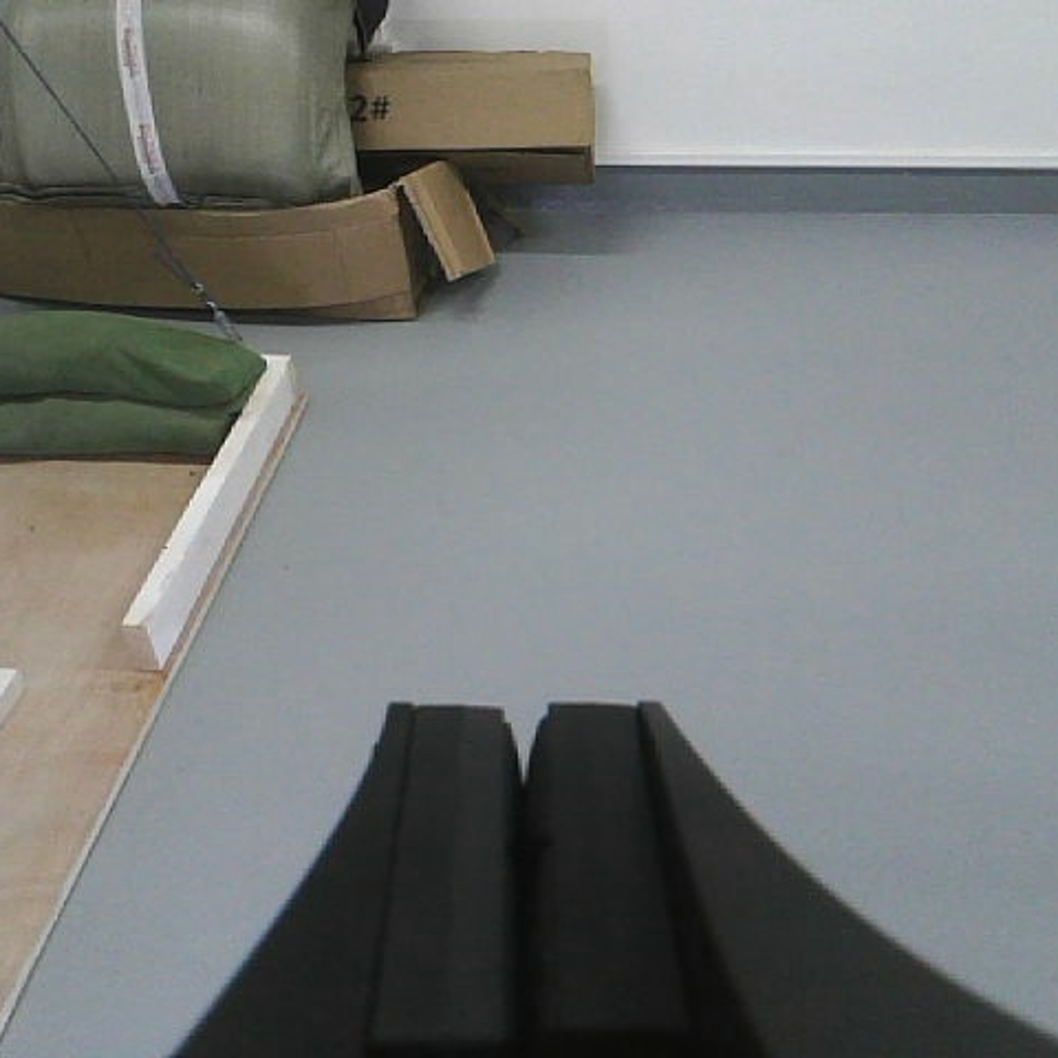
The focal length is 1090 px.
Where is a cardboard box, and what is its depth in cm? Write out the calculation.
Pixel: (508, 115)
Endpoints: (471, 54), (471, 177)
Apparent size = 177 - 54 = 123 px
Actual size ≈ 25.3 cm
Depth = focal length × actual size / apparent size = 1090 × 25.3 / 123 = 224.2 cm
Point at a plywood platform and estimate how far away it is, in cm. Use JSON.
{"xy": [12, 563], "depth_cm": 154.0}
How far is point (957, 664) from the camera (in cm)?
136.6
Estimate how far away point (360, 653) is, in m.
1.402
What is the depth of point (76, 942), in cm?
108.7
